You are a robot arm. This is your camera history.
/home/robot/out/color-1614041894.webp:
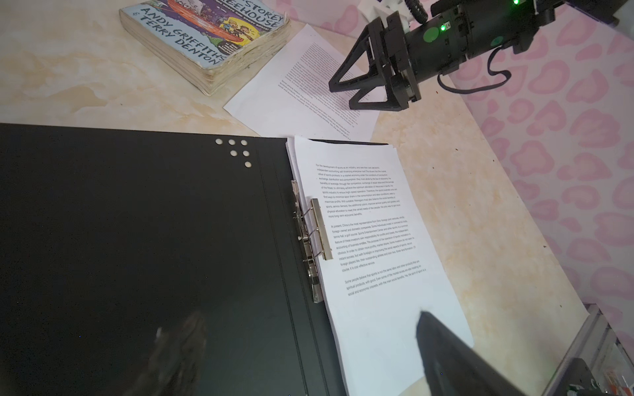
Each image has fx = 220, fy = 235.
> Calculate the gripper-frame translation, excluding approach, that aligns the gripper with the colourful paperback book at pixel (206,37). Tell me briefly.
Approximately 0.130 m left and 0.133 m up.
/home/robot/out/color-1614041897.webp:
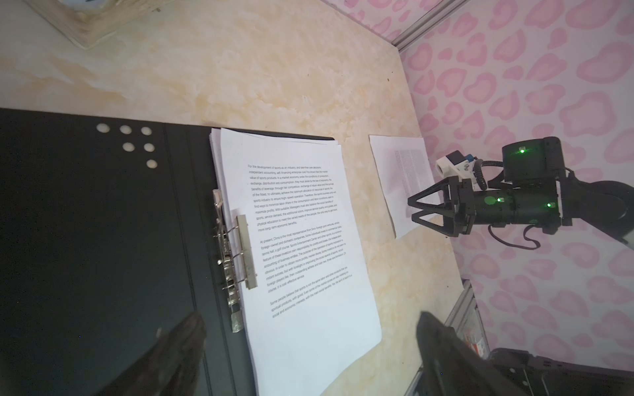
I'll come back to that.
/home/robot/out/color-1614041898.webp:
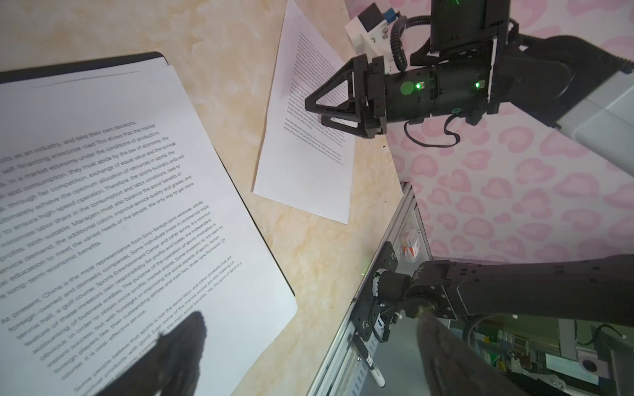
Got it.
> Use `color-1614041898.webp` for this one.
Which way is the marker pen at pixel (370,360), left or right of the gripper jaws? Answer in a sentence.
Pretty sure it's right.
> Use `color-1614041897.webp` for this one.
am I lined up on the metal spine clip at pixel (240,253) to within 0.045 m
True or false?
False.
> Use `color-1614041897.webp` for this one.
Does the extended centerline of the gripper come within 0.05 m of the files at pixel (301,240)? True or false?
False.
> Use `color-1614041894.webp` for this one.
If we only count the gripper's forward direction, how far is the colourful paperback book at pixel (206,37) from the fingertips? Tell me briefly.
Something like 0.285 m.
